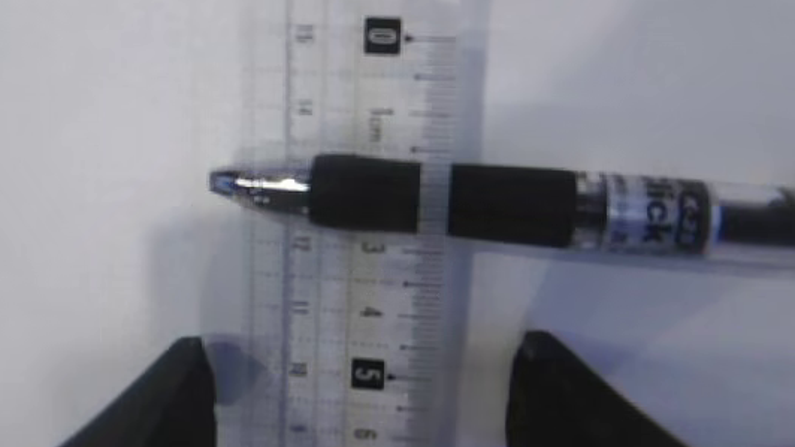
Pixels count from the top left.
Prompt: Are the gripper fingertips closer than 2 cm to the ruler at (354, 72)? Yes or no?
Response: no

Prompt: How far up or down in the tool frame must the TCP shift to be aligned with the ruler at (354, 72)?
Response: up by 4.5 cm

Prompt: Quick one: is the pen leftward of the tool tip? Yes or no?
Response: no

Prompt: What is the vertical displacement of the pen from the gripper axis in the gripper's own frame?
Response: up by 2.9 cm

